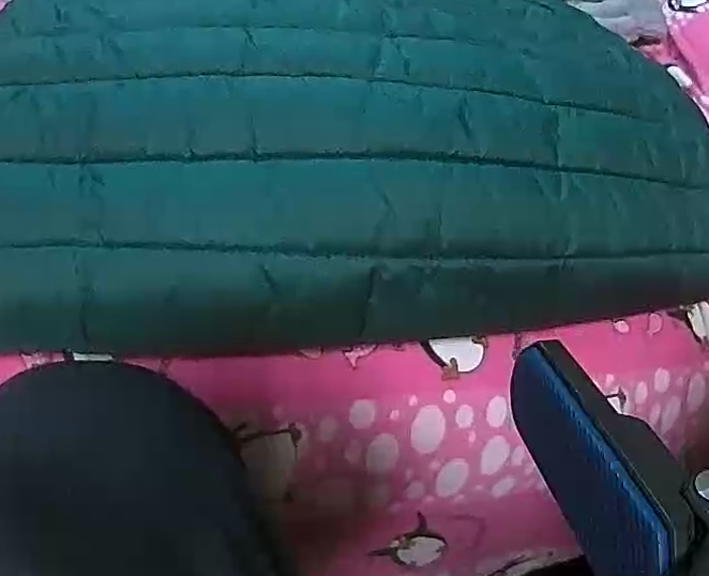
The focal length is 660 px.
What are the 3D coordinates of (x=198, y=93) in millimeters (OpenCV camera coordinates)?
(-72, -90, 291)

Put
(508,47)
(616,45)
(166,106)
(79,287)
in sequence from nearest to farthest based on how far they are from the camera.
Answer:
(79,287), (166,106), (508,47), (616,45)

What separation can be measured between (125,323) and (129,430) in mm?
46

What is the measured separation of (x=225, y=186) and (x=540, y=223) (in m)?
0.150

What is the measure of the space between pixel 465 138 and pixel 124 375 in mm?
190

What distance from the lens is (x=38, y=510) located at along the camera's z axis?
8.10 inches

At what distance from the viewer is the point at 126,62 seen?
0.962 ft

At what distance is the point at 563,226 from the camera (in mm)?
315

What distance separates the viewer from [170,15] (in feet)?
1.044

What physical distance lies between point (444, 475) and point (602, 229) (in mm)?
151

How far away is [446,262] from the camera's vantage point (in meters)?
0.294

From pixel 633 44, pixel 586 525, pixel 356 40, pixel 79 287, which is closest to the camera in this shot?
pixel 586 525

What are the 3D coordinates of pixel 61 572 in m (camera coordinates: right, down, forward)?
(-0.092, 0.100, 0.193)

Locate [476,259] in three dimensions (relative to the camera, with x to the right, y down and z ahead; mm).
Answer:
(56, -12, 299)

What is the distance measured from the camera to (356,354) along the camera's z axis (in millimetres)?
336

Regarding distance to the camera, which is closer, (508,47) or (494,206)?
(494,206)

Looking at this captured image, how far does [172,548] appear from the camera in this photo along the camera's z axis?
218mm

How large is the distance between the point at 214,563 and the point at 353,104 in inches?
8.26

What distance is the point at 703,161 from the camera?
0.380 meters

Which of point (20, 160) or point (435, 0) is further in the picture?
point (435, 0)

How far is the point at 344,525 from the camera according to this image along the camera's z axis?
347 millimetres

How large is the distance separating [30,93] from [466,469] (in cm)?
29.7

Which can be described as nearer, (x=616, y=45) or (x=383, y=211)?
(x=383, y=211)
